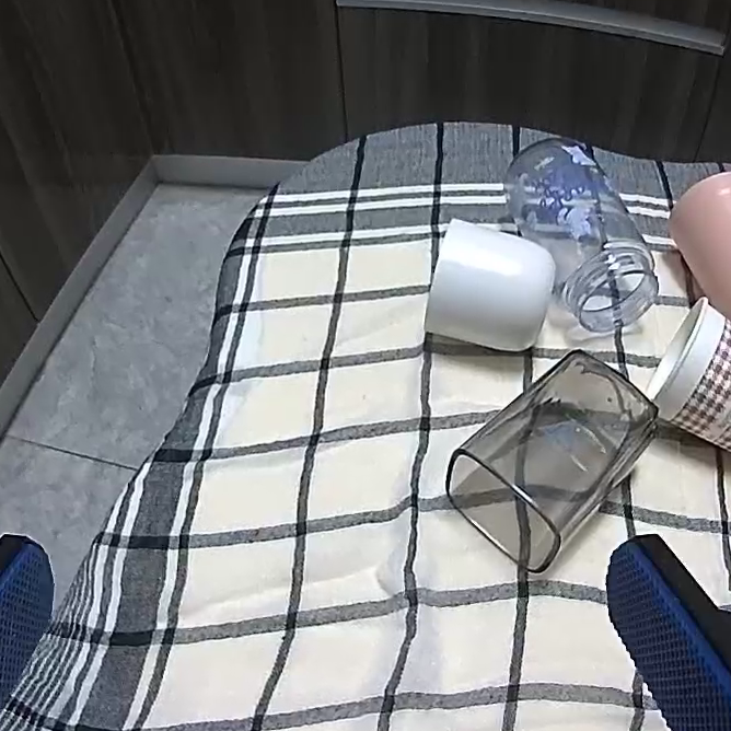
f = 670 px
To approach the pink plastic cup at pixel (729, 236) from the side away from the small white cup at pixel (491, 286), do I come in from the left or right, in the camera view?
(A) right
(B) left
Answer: (A) right
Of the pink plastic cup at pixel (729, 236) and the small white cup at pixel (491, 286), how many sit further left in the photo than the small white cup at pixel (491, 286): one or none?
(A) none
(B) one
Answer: (A) none
